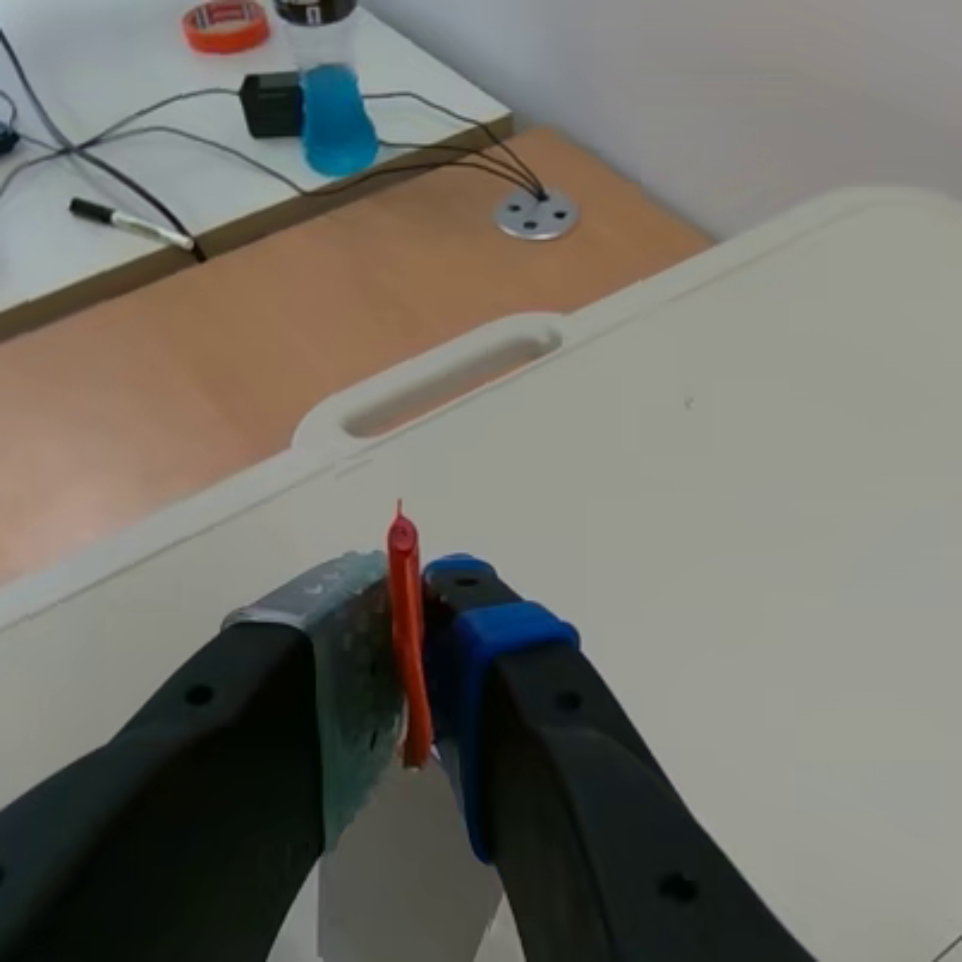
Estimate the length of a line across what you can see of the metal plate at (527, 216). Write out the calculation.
True size ≈ 7.1 cm
Opposite edges: (496, 215), (577, 215)
Apparent size = 577 − 496 = 81 px
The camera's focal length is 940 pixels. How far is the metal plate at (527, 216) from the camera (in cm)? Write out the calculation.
Distance = focal length × true size / apparent size = 940 × 7.1 / 81 = 82.4 cm
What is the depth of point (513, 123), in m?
0.910
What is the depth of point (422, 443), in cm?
36.8
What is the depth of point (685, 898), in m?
0.066
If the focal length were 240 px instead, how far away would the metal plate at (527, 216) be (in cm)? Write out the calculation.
Distance = focal length × true size / apparent size = 240 × 7.1 / 81 = 21.0 cm
